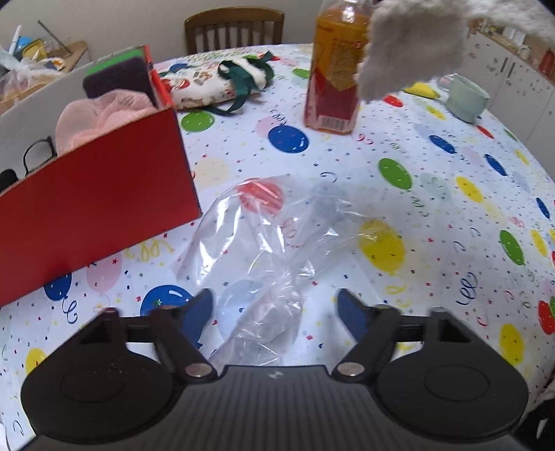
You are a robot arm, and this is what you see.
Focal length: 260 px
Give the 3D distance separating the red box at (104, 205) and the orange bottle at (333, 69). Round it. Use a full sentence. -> The actual distance between the red box at (104, 205) and the orange bottle at (333, 69) is close to 0.24 meters.
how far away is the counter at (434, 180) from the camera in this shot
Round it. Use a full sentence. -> The counter at (434, 180) is at a depth of 0.26 meters.
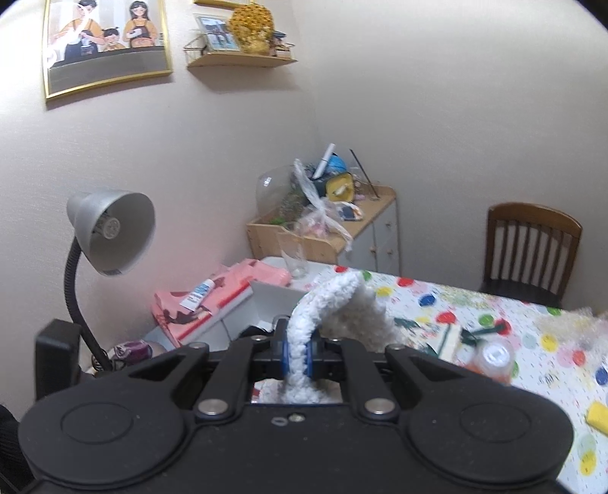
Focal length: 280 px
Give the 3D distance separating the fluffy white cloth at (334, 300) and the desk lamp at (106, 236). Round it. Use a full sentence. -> The actual distance between the fluffy white cloth at (334, 300) and the desk lamp at (106, 236) is close to 0.39 meters.
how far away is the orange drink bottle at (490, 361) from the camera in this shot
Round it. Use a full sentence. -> The orange drink bottle at (490, 361) is at a depth of 0.21 meters.
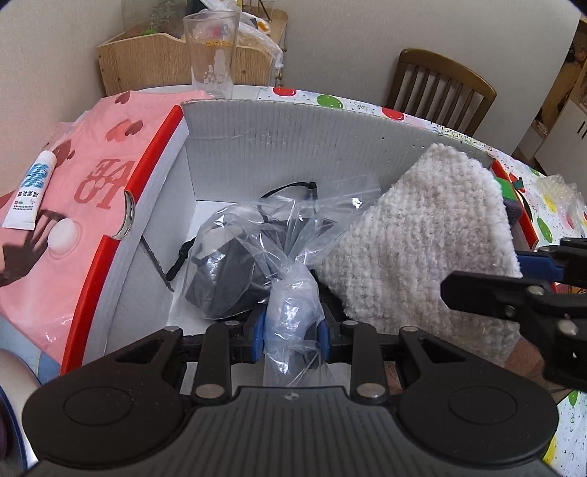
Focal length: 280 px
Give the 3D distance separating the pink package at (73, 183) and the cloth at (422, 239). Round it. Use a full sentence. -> The actual distance between the pink package at (73, 183) and the cloth at (422, 239) is close to 0.35 meters.
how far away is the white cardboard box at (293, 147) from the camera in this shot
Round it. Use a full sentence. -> The white cardboard box at (293, 147) is at a depth of 0.20 meters.
